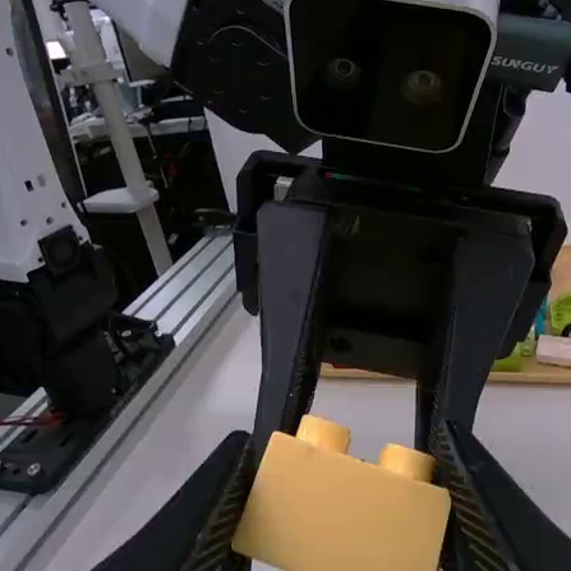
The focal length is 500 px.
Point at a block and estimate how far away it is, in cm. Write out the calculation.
Position in the image: (327, 510)
Edges: (256, 479), (441, 541)
Apparent span = √((441 − 256)² + (541 − 479)²) = 195 px
True span ≈ 3.1 cm
Depth = focal length × true span / apparent span = 500 × 3.1 / 195 = 7.9 cm
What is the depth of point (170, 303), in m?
0.636
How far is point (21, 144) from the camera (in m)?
0.346
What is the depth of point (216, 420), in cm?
48.7
